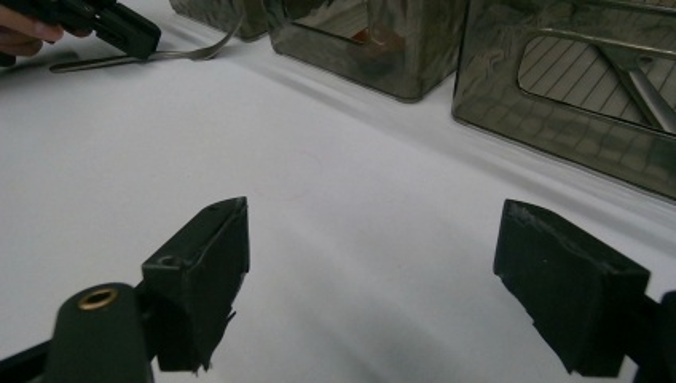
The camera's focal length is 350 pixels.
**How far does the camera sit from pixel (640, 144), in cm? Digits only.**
15.1

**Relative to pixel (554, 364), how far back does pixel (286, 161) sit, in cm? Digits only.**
8.4

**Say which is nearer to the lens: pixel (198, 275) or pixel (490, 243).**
pixel (198, 275)

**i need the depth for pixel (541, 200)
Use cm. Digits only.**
16.0

